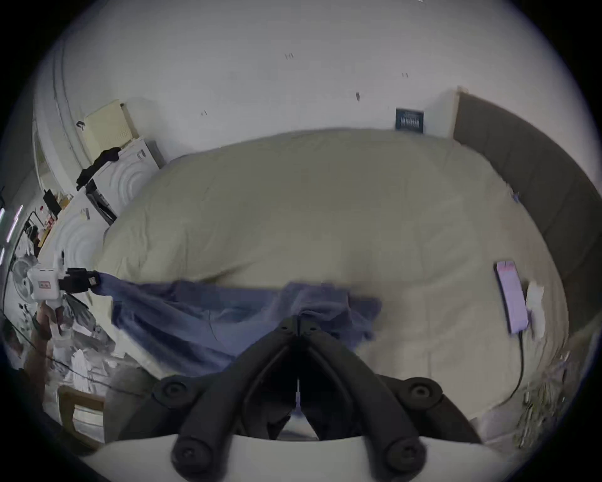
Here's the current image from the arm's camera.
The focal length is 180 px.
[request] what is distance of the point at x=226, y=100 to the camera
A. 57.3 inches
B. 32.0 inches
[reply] B
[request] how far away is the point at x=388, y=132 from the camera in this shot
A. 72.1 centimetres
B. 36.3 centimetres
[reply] A
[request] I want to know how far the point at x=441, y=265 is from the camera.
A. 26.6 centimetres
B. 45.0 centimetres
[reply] A
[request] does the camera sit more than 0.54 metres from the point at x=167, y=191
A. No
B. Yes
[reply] B
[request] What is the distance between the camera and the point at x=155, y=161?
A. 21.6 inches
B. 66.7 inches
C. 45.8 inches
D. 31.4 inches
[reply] C
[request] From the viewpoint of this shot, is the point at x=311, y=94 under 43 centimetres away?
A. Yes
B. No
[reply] B
